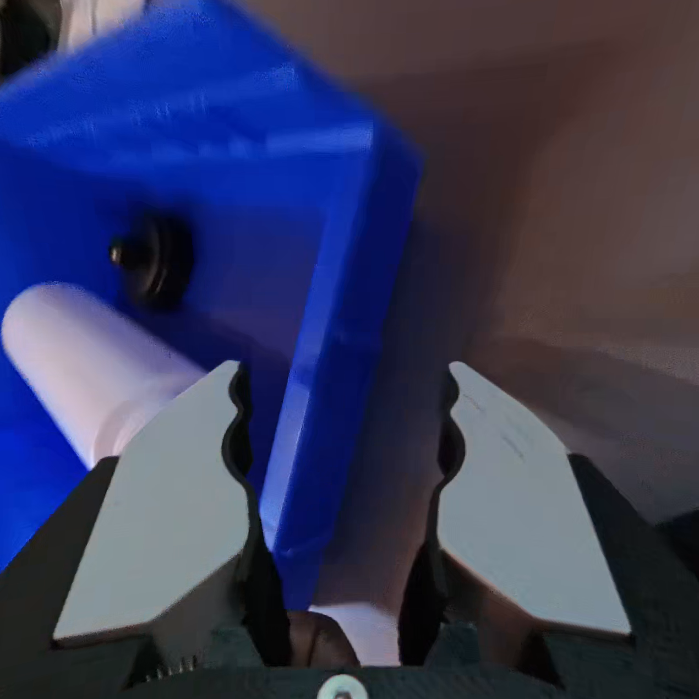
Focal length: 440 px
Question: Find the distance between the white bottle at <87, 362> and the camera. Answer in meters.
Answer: 0.206

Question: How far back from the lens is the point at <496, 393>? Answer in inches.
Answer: 4.3

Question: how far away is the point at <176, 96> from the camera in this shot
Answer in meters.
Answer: 0.164

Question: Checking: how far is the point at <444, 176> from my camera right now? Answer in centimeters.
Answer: 18.0

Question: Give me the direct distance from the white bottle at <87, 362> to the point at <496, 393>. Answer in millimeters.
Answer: 185

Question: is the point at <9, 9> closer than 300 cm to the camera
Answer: yes

